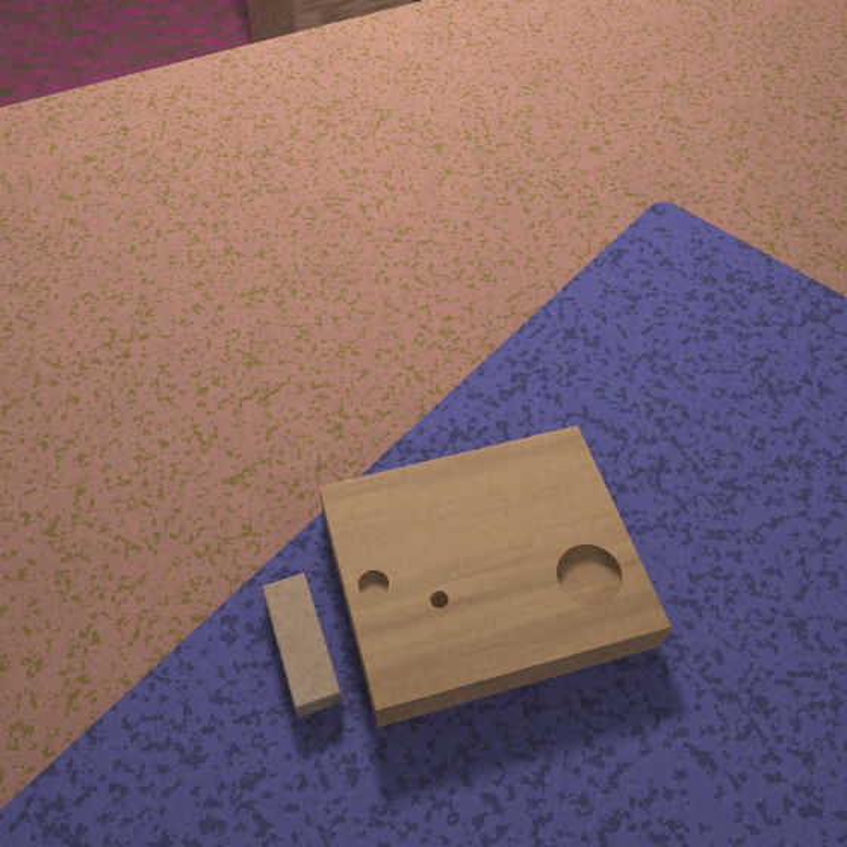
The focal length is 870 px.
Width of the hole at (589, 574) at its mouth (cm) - 3.5 cm
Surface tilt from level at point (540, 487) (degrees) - 0 degrees
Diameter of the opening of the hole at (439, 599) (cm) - 0.9 cm
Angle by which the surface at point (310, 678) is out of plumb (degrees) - 90 degrees
